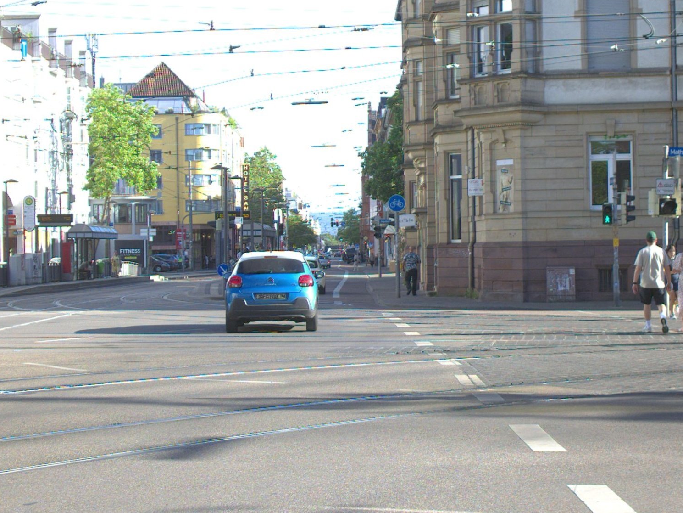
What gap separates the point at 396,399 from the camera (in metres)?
16.1

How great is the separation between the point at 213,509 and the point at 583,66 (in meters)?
36.3

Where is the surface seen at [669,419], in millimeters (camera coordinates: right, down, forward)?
(2880, 1424, 13837)

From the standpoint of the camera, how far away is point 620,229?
42.3m

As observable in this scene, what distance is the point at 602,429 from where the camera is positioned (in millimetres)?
13081

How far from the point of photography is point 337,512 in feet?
30.6

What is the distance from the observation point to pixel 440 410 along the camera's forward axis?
15.0 m

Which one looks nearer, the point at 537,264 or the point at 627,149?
the point at 537,264

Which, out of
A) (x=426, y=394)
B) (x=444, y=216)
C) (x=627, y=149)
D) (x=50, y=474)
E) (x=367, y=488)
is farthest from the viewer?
(x=444, y=216)

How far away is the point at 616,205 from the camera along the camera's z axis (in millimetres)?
49805

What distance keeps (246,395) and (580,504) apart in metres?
7.29

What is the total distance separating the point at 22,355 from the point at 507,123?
23.3m

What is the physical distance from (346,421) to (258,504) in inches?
178

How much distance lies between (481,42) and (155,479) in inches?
1420

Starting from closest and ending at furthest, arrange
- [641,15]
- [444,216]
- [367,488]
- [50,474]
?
[367,488], [50,474], [641,15], [444,216]

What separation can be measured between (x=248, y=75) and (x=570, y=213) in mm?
14071

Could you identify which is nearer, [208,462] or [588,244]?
[208,462]

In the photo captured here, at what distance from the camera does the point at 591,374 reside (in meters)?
18.7

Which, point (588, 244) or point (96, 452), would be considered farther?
point (588, 244)

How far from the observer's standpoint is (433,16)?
5996 cm

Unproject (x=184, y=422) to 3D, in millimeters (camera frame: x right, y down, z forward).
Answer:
(-1405, 1477, 14071)

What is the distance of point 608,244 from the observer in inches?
1741

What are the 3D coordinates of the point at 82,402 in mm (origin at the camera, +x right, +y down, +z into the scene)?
(-2642, 1477, 16044)
